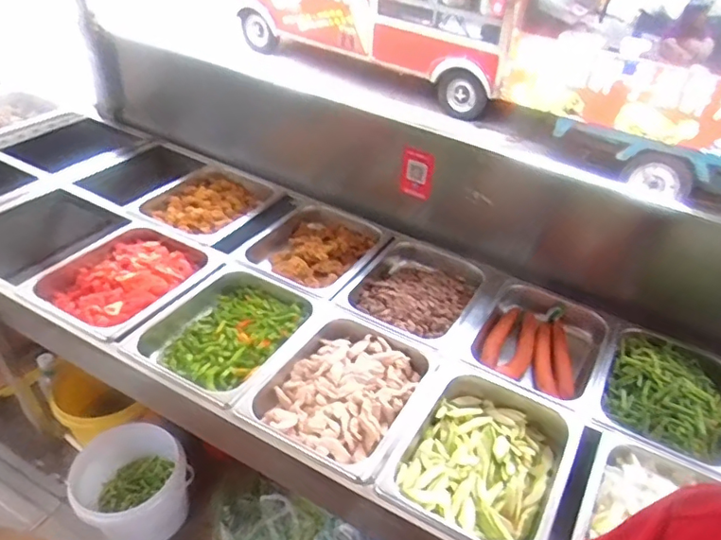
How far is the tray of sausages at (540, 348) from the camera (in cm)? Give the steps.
Edge pixels: (486, 320), (595, 369)
Actual size: about 26.3 cm
Size in pixels = sqrt((595 - 486)^2 + (369 - 320)^2) = 120 px
Focal length: about 540 px
Depth = focal length * actual size / size in pixels = 540 * 26.3 / 120 = 118.3 cm
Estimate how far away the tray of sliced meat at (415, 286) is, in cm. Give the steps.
Edge pixels: (367, 272), (470, 313)
Actual size: about 25.8 cm
Size in pixels = sqrt((470 - 367)^2 + (313 - 272)^2) = 111 px
Depth = focal length * actual size / size in pixels = 540 * 25.8 / 111 = 125.5 cm
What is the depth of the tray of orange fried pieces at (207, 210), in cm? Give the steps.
Edge pixels: (139, 211), (274, 192)
Actual size: about 35.9 cm
Size in pixels = sqrt((274 - 139)^2 + (211 - 192)^2) = 136 px
Depth = focal length * actual size / size in pixels = 540 * 35.9 / 136 = 142.5 cm
